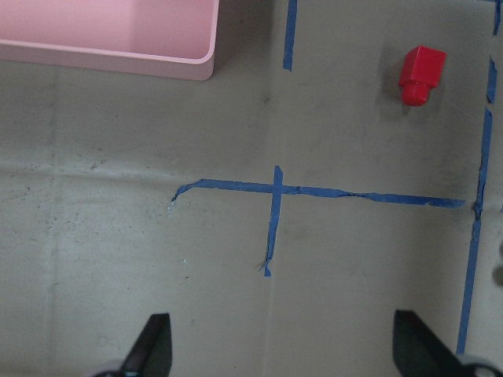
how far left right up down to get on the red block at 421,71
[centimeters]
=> right 16.4, then up 15.5
